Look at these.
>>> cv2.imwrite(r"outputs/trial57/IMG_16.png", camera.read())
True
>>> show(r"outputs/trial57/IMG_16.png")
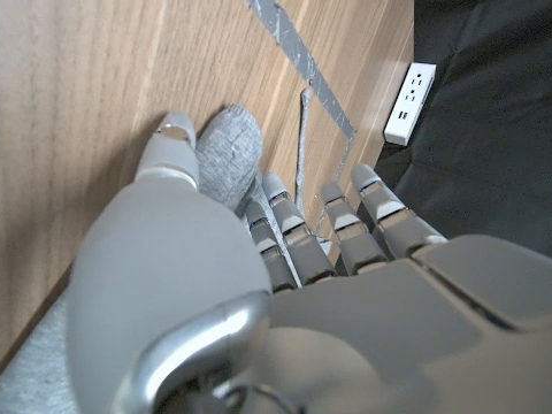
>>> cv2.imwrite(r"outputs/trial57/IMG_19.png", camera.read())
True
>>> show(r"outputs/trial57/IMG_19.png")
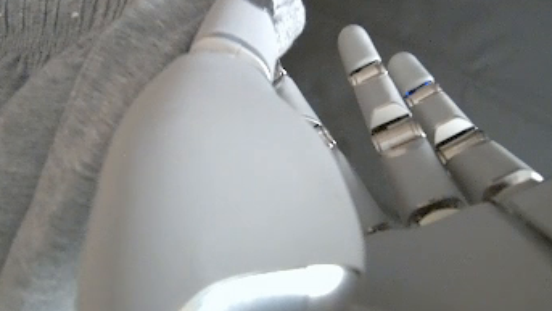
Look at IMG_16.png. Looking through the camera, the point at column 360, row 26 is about 0.302m away.
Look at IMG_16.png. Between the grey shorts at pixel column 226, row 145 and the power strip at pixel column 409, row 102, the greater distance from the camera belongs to the power strip.
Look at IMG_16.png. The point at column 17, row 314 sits 0.098m from the camera.
